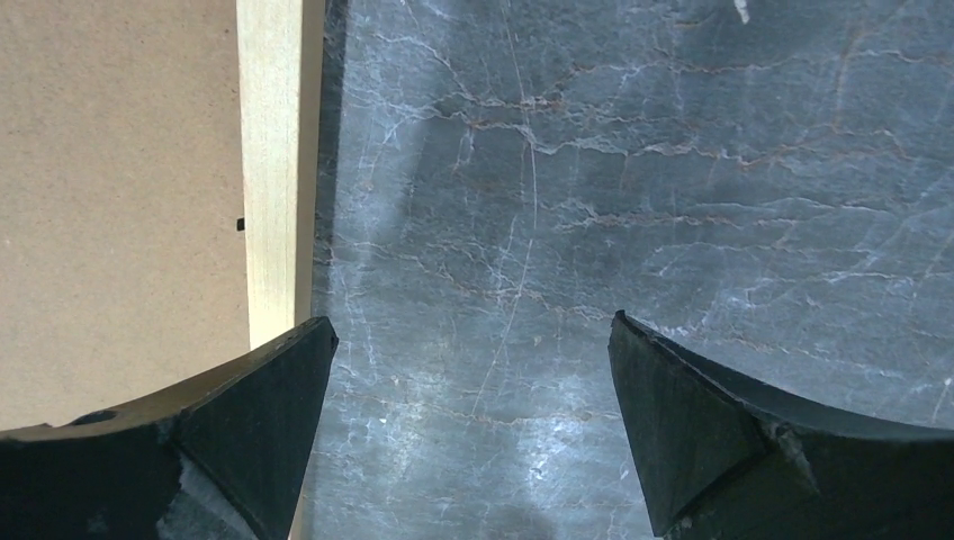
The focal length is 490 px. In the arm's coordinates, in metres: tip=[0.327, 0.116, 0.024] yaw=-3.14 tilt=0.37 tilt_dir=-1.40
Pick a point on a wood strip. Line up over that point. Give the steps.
Wood strip: pixel (279, 23)
Going straight down, the gripper lands at: (473, 296)
Offset right in the image ≈ -0.045 m
Offset up in the image ≈ 0.083 m
Image right, in the arm's axes = (cos(yaw), sin(yaw)) = (cos(-3.14), sin(-3.14)) = (-1.000, -0.002)
Image up, in the arm's axes = (-sin(yaw), cos(yaw)) = (0.002, -1.000)
Move = offset right × image right + offset up × image up = -0.045 × (-1.000, -0.002) + 0.083 × (0.002, -1.000) = (0.045, -0.083) m
New position = tip + move = (0.327, 0.116) + (0.045, -0.083) = (0.372, 0.033) m
Length of the move = √(0.045² + (-0.083)²) = 0.094 m
Lined up already (within 0.02 m)? 0.094 ≥ 0.02, so no
